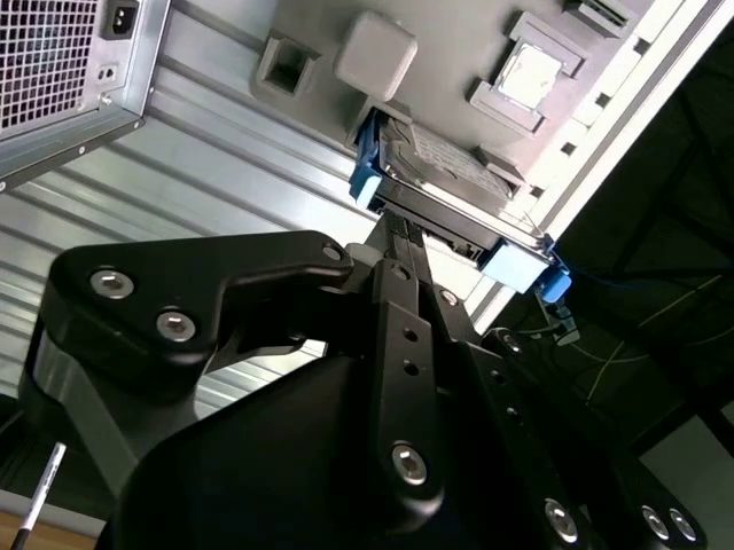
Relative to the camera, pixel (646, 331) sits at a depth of 141.3cm.
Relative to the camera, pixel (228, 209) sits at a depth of 38.2cm.
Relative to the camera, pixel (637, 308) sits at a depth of 137.2cm.
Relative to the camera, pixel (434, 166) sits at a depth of 23.6cm.
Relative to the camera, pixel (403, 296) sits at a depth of 11.6cm.
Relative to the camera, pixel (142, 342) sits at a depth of 6.7cm.
